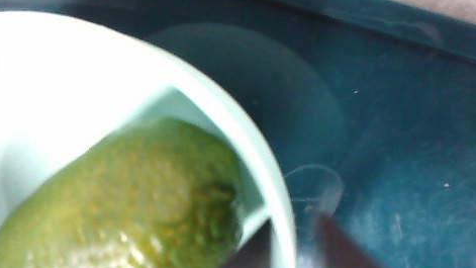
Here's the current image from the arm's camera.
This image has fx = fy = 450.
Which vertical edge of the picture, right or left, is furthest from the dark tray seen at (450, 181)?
left
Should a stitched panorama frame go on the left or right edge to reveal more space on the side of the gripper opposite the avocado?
right
